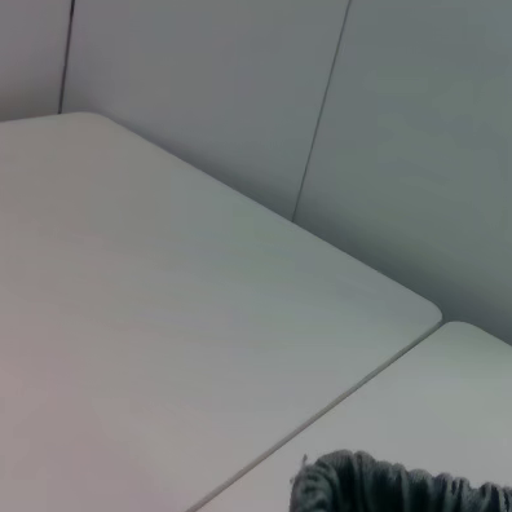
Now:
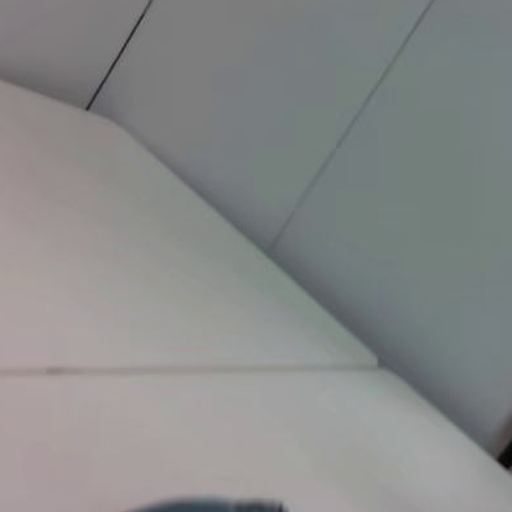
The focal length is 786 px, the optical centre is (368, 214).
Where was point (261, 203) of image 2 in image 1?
[271, 166]
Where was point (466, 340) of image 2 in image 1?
out of view
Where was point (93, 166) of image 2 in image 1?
[85, 202]
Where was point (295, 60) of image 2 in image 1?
[252, 0]
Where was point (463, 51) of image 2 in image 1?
out of view
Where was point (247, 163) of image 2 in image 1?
[242, 127]
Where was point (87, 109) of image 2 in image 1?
[59, 112]
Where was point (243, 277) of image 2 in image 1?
[277, 275]
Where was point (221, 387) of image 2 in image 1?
[287, 469]
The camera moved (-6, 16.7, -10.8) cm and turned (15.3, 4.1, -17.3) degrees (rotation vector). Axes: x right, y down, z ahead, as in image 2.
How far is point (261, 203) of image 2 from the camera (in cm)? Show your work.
Match in image 1: (271, 166)
Lens distortion: small
Corrected for the turn = (271, 166) rotated by (-15.3, -4.1, 17.3) degrees = (199, 339)
Parallax in y = 339 - 203 = 136 px
Pixels from centre = 339 - 214 = 125 px
Depth = (focal length * move down - pixels from centre * move ahead) / parallax = (786 * 16.7 - 125 * (-10.8)) / 136 = (13126.2 - (-1350)) / 136 = 14476.2 / 136 = 106.4 cm
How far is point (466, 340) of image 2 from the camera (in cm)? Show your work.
Match in image 1: out of view, so can't triangulate
Depth by eye: about 92.0 cm
